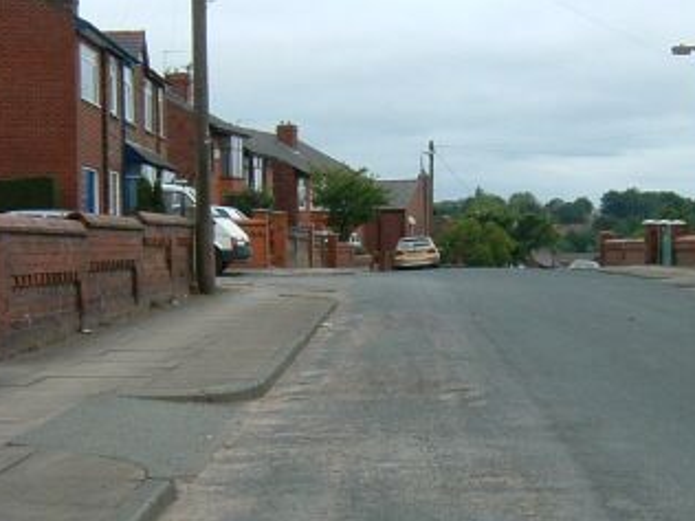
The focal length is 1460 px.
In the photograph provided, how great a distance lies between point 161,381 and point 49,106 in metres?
24.6

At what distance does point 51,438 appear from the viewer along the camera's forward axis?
982 cm

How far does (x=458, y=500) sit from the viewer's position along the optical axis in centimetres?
807

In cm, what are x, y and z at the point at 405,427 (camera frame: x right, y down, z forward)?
(43, 125, 1080)

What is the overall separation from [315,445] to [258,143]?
64855 mm

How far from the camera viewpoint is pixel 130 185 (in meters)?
42.7

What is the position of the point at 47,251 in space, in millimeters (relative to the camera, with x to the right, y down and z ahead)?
(-3254, -91, 16046)

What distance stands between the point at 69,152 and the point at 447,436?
2729cm

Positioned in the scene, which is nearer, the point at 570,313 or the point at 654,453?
the point at 654,453

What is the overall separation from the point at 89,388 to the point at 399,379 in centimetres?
302

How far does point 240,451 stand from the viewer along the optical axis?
9926mm

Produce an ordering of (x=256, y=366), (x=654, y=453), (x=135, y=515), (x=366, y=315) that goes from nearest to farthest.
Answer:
1. (x=135, y=515)
2. (x=654, y=453)
3. (x=256, y=366)
4. (x=366, y=315)

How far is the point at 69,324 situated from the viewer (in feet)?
55.9

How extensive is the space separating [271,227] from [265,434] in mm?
37796

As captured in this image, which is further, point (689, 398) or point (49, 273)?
point (49, 273)

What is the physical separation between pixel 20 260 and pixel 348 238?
58.3 m

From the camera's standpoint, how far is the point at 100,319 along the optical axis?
734 inches

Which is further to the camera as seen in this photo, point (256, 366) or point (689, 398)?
point (256, 366)

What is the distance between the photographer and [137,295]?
833 inches

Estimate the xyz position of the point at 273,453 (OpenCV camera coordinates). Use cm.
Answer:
(-49, 130, 979)

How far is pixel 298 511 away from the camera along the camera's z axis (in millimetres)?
7904

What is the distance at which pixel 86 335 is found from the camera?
17.6 metres

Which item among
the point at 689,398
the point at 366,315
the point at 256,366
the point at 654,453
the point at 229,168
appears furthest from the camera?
the point at 229,168
